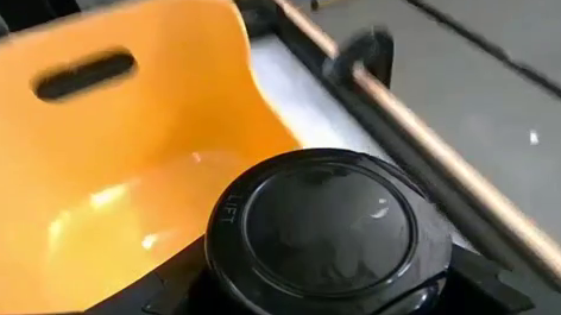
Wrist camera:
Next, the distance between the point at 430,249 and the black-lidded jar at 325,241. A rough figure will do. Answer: 2 centimetres
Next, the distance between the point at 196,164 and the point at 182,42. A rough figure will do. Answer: 9 centimetres
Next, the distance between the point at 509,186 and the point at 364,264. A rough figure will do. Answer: 143 centimetres
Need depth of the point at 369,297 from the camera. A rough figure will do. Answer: 7 centimetres
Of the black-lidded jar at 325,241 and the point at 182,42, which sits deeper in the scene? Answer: the point at 182,42
